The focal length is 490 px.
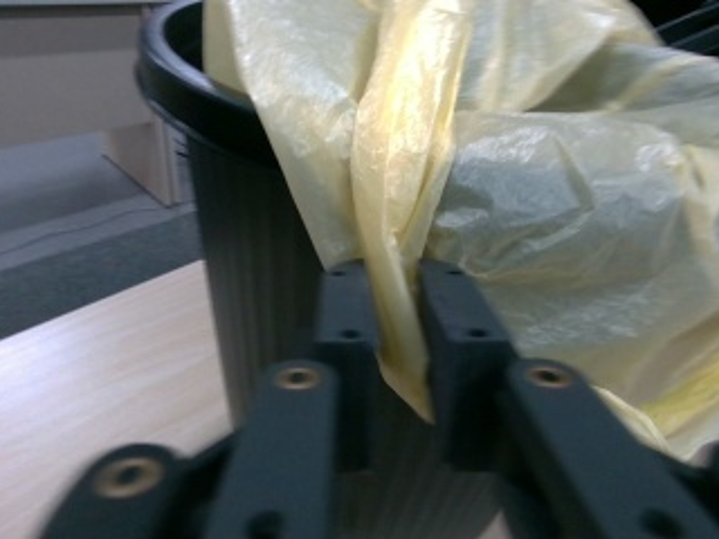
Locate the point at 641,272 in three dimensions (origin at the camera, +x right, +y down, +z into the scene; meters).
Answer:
(0.072, 0.001, 0.125)

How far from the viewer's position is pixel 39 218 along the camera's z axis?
1.620 meters

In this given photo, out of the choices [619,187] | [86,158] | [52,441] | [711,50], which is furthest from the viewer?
[86,158]

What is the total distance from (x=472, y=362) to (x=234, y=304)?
0.125 meters

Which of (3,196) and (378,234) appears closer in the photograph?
(378,234)

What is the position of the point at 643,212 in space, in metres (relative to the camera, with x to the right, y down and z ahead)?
(0.071, -0.014, 0.121)

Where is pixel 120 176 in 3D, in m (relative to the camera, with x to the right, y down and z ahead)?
(-0.950, -0.371, 1.920)

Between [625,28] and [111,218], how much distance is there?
1773 mm

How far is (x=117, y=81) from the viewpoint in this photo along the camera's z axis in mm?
1446

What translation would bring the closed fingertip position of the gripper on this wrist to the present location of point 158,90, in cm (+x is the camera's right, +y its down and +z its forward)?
(-6.4, -5.7, 2.0)

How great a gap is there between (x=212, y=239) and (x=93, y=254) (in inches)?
60.33

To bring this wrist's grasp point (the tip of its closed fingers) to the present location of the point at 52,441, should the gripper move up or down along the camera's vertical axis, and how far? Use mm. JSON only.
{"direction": "down", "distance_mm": 109}

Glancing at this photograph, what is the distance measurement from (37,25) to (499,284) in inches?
60.91

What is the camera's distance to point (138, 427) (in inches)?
13.52

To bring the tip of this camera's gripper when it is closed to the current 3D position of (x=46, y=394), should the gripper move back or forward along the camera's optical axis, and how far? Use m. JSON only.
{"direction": "forward", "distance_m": 0.241}

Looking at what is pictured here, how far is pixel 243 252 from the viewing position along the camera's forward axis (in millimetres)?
162

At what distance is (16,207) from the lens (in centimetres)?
165.2

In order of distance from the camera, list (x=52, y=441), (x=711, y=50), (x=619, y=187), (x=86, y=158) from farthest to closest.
1. (x=86, y=158)
2. (x=52, y=441)
3. (x=711, y=50)
4. (x=619, y=187)

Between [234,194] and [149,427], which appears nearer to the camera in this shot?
[234,194]

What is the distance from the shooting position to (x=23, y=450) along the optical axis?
0.319 metres

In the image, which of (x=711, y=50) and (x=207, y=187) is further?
(x=711, y=50)

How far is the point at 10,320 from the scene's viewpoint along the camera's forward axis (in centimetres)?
123.8

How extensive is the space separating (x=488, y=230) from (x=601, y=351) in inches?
1.99

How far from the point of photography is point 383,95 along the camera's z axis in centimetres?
10.7

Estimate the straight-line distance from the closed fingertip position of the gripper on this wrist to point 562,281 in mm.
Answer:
44

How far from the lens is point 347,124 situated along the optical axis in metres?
0.106

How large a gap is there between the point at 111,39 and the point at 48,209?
2.142 ft
